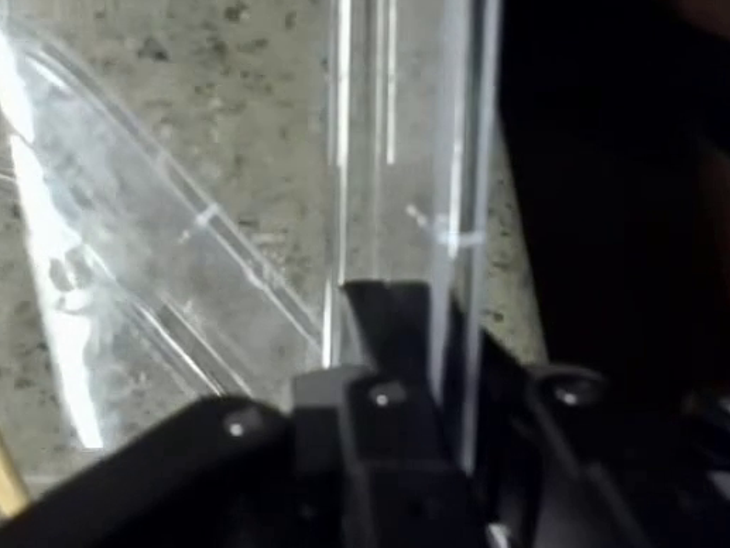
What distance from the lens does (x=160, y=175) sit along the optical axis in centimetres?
27.6

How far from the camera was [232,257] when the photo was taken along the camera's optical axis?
0.915ft

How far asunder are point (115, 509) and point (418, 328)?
6.4 centimetres

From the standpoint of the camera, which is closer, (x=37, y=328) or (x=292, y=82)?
(x=37, y=328)

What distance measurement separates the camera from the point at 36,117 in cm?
26.8

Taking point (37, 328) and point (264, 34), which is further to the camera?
point (264, 34)

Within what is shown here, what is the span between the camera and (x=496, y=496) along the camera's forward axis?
13.4 centimetres

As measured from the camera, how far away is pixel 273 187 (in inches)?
11.19

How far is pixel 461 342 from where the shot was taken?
0.477ft

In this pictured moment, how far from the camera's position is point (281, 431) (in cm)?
12.0

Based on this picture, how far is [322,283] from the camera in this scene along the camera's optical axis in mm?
286

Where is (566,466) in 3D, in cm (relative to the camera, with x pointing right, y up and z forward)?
(2.1, -2.0, 11.3)

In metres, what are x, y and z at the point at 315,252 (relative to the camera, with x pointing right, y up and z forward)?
(-0.014, 0.006, 0.286)

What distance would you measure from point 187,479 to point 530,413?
0.146 ft

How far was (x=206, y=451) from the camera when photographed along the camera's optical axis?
11.4 centimetres

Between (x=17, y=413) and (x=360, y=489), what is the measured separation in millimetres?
180

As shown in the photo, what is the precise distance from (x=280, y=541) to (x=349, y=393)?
2.1 centimetres

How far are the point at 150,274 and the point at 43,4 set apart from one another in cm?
7.9

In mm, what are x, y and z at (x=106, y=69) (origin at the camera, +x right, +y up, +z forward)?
(-70, 56, 274)

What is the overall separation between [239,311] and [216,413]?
0.158 m
